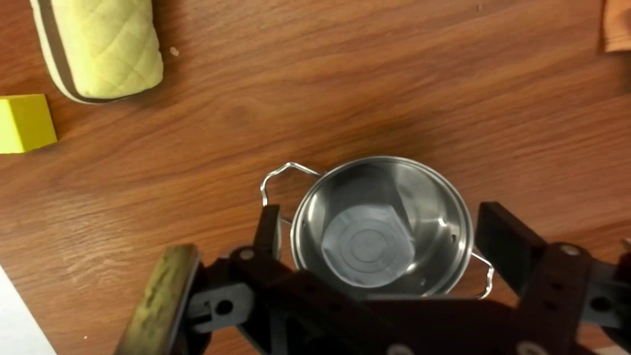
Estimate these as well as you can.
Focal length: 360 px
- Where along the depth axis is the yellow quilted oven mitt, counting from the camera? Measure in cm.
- ~16.5 centimeters
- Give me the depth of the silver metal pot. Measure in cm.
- ~16.5 centimeters
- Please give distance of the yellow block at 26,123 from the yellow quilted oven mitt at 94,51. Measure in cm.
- ~8.6 centimeters
